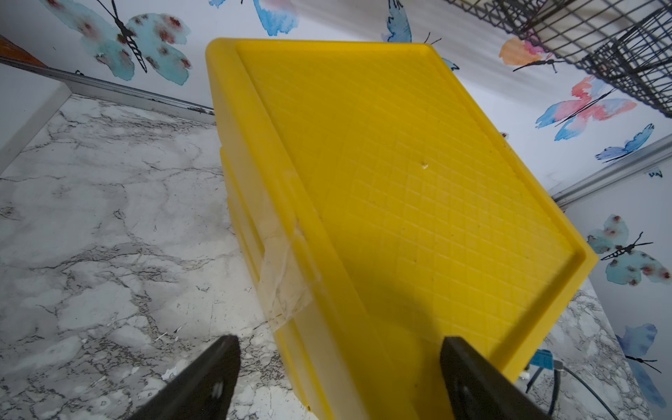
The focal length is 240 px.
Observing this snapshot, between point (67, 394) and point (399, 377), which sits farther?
point (67, 394)

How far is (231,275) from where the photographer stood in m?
0.283

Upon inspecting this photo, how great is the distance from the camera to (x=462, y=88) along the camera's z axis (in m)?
0.179

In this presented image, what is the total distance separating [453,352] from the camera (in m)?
0.082

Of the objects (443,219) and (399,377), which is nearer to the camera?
(399,377)

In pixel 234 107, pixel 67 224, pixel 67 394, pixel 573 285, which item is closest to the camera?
pixel 234 107

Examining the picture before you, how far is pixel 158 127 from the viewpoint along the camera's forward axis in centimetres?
33.3

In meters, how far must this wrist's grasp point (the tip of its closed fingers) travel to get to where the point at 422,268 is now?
0.048

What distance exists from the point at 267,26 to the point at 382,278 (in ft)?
1.114

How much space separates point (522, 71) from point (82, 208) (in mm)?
601

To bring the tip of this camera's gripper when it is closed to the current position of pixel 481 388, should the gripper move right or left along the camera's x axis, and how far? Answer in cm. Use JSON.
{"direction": "right", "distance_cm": 4.0}

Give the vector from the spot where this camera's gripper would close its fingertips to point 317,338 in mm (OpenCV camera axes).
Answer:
(-10, 0, 6)

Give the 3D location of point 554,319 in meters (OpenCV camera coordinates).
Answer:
(0.112, 0.051, 0.122)

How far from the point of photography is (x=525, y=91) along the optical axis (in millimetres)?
377

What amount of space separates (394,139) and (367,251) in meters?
0.069

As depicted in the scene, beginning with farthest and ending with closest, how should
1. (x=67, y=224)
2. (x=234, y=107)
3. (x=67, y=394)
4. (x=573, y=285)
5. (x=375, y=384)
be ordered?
(x=67, y=224) > (x=67, y=394) > (x=573, y=285) > (x=234, y=107) > (x=375, y=384)

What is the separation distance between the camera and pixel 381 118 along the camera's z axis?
0.460 ft

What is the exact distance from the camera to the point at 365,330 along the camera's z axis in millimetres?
83

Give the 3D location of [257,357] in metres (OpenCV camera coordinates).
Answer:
(-0.090, 0.147, 0.259)

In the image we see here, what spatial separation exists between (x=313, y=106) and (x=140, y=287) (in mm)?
266

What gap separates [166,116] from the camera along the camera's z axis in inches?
13.56

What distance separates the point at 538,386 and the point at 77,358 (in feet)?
1.882

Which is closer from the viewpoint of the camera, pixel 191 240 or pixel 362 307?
pixel 362 307

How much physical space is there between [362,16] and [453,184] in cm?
26.6

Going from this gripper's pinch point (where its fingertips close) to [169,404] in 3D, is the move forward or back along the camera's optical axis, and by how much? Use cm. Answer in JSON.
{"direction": "back", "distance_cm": 3.2}

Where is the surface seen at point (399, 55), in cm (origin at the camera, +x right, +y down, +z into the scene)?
(4.6, -11.3, 17.8)

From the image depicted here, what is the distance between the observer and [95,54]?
1.059 ft
